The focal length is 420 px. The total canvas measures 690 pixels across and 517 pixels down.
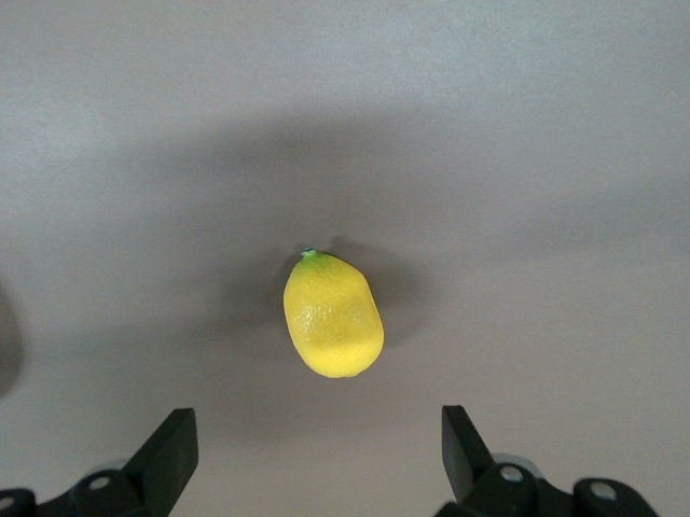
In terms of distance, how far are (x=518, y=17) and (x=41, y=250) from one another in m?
0.362

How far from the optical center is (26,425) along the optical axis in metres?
0.377

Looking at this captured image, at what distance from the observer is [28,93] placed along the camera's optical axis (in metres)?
0.270

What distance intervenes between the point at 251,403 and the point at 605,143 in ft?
1.068

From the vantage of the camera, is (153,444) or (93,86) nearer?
(153,444)

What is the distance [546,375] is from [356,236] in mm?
187

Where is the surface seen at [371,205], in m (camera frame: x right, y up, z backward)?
(0.016, 0.037, -0.285)

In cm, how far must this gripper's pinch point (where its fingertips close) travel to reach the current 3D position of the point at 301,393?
19.1

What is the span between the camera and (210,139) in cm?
27.4

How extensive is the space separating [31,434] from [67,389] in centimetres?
7.1

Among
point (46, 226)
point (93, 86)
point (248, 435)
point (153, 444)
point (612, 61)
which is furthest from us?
point (248, 435)

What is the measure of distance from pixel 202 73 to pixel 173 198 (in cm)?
8.6

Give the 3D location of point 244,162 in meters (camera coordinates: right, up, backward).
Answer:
(-0.069, 0.066, -0.278)

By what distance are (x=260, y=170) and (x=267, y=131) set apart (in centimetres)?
2.6

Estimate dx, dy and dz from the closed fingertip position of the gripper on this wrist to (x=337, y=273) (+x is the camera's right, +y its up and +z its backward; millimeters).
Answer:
(5, 51, -107)

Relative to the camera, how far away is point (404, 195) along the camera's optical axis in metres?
0.281

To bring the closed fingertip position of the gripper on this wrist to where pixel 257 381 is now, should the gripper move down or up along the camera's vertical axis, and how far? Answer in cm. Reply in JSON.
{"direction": "down", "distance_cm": 4.1}

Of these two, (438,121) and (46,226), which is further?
(46,226)

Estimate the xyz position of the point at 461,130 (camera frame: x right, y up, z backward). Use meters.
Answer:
(0.072, 0.082, -0.263)

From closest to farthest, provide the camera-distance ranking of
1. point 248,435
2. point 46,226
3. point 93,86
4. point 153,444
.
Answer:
point 153,444, point 93,86, point 46,226, point 248,435

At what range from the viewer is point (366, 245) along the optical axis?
11.62 inches

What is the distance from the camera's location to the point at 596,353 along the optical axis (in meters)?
0.316

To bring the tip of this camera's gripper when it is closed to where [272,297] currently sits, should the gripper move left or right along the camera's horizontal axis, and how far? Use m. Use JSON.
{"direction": "left", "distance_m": 0.046}

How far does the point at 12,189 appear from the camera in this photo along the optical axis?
29.5cm

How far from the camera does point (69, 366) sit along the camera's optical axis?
35.0cm

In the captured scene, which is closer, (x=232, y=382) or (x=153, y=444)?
(x=153, y=444)

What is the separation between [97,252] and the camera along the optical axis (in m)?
0.309
